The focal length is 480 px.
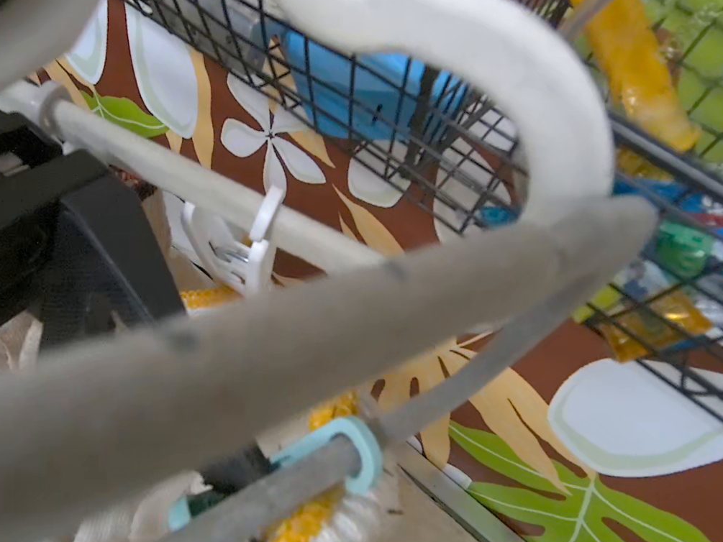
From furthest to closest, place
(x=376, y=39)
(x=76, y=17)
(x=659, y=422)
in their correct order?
(x=659, y=422), (x=376, y=39), (x=76, y=17)

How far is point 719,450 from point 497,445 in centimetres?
12.7

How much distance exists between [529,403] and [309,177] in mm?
211

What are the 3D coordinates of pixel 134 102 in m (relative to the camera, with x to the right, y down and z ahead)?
(-0.203, -0.140, 0.406)

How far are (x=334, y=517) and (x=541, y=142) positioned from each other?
0.07 metres

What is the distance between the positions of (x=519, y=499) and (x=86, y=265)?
1.290 ft

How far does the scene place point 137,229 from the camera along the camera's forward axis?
10.9 cm

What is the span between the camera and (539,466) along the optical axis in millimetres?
378

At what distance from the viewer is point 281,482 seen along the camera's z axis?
0.09 m

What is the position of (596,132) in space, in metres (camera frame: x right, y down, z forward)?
(0.031, -0.018, 0.076)

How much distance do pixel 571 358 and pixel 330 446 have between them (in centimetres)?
26.4

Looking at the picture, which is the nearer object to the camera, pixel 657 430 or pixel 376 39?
pixel 376 39

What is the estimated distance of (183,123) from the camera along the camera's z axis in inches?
15.29

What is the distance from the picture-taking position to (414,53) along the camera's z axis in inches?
2.87

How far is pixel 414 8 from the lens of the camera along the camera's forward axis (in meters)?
0.07

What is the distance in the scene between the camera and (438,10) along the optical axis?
0.07 metres

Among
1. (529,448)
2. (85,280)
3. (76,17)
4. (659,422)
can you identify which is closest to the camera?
(76,17)

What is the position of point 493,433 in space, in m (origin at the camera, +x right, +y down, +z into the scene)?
(0.095, 0.115, 0.385)

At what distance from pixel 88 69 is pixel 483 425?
0.45 m

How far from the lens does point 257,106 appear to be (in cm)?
34.5

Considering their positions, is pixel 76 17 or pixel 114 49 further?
pixel 114 49

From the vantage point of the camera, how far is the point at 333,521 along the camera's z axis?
0.303ft

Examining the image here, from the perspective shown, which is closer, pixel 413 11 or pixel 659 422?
pixel 413 11
